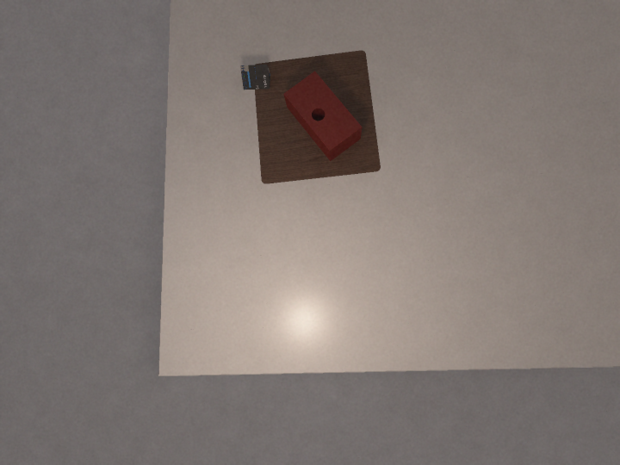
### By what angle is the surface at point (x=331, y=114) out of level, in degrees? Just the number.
0

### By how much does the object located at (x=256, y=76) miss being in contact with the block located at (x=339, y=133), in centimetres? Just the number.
6.4

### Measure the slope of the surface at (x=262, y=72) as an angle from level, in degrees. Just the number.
44

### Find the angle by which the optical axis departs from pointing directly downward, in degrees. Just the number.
10

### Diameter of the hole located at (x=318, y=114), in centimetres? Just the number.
2.8

